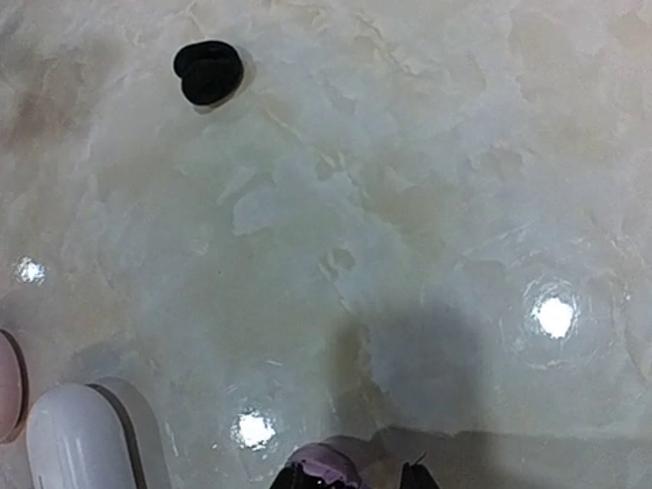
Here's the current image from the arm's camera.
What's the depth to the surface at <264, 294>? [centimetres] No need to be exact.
13

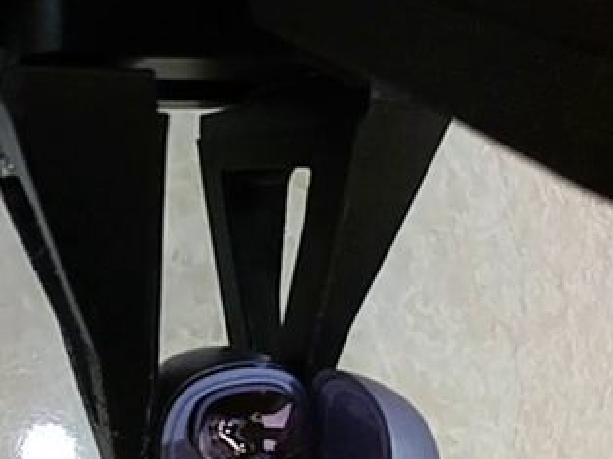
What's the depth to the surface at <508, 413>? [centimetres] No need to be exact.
47

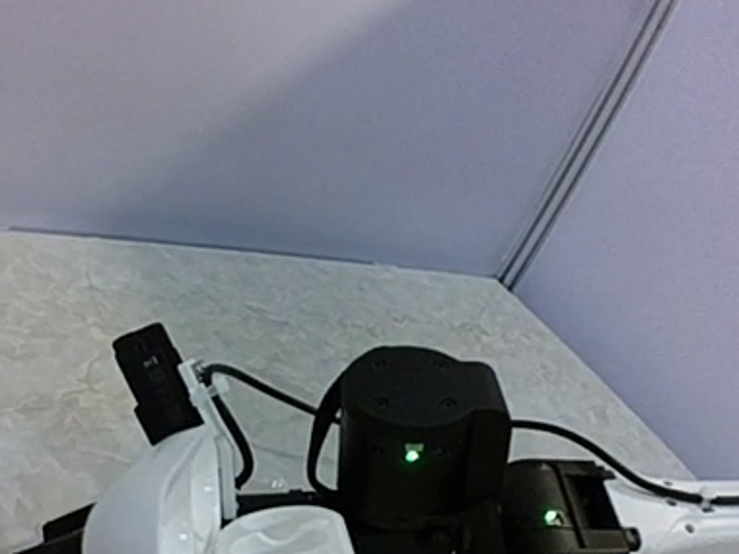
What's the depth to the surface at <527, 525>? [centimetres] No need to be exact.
29

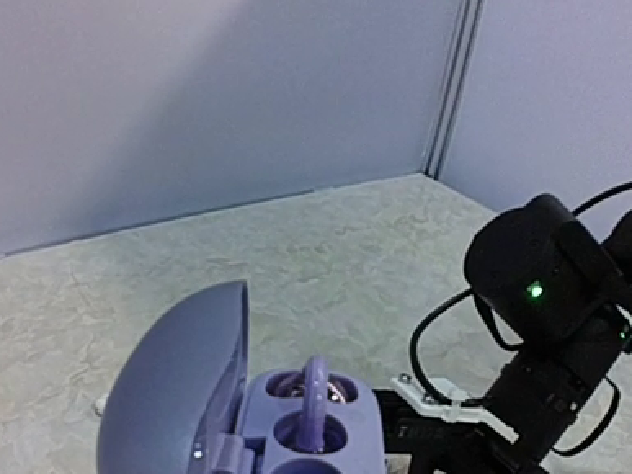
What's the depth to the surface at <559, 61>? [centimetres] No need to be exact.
85

